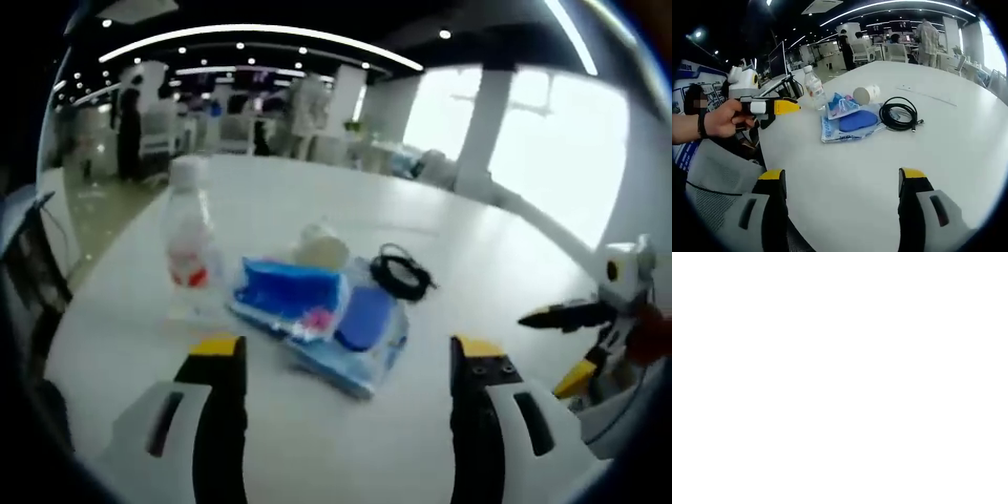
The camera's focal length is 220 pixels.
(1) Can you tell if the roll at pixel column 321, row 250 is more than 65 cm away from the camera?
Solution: no
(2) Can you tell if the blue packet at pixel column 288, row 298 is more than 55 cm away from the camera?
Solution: no
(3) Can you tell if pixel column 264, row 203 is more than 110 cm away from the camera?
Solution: no
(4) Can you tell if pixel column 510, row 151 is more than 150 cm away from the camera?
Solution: yes
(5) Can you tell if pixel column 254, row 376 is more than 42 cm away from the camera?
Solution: no
